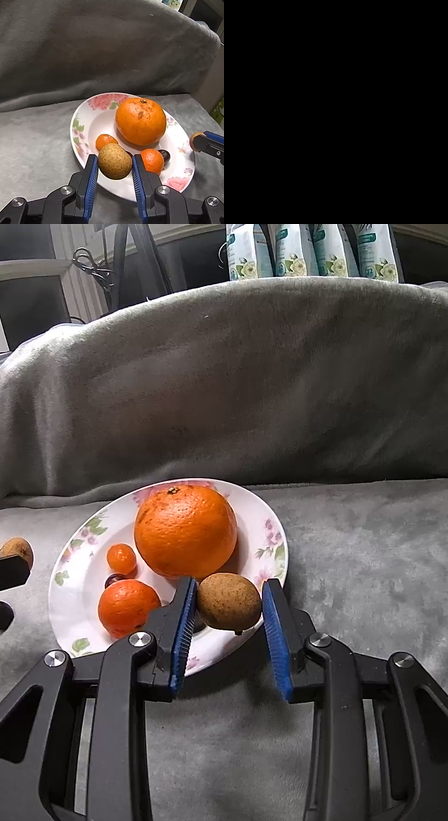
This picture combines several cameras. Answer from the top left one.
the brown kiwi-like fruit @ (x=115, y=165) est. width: 3 centimetres
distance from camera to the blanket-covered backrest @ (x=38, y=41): 17 centimetres
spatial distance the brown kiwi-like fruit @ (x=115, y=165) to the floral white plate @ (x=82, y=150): 7 centimetres
